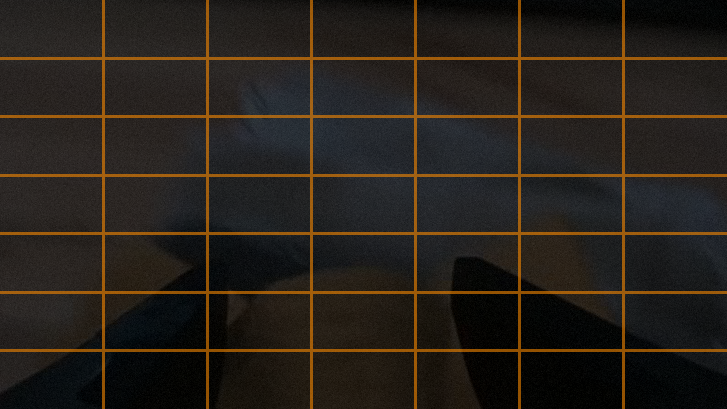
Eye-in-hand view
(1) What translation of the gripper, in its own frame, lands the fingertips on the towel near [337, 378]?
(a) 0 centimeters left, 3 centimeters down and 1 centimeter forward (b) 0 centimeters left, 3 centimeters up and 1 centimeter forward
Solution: (a) 0 centimeters left, 3 centimeters down and 1 centimeter forward
